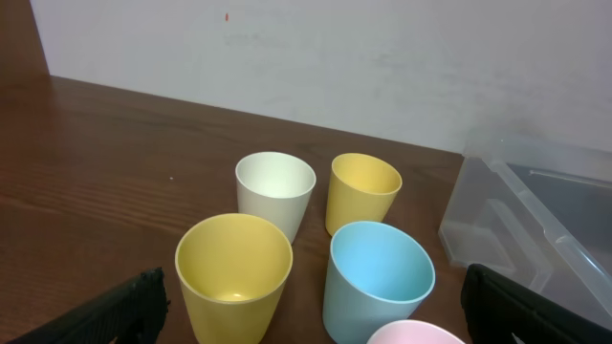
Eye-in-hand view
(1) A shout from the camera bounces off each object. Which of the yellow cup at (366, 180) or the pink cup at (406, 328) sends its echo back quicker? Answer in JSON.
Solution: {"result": "the pink cup"}
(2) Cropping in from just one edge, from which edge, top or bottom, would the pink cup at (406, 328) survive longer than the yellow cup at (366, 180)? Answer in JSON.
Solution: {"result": "top"}
